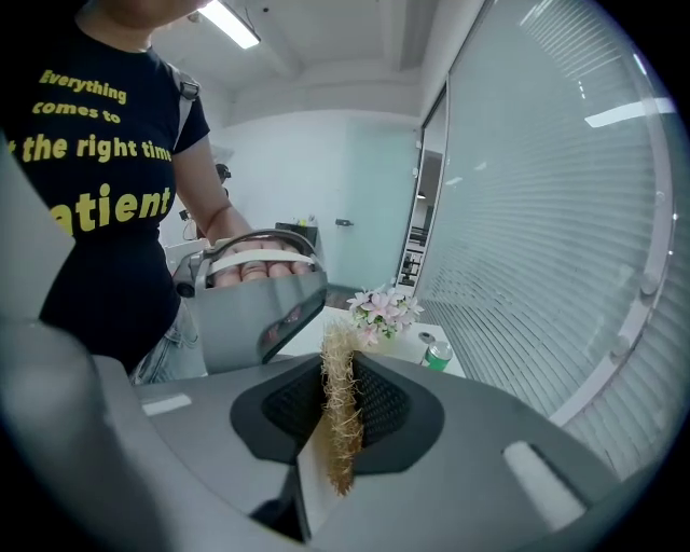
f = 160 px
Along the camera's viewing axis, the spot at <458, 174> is 695 millimetres out.
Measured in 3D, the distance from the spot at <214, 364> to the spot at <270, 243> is 109 millimetres.
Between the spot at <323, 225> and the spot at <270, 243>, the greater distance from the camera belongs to the spot at <323, 225>.
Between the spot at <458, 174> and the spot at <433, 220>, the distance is 376 millimetres.
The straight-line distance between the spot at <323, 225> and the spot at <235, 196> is 1505 millimetres.
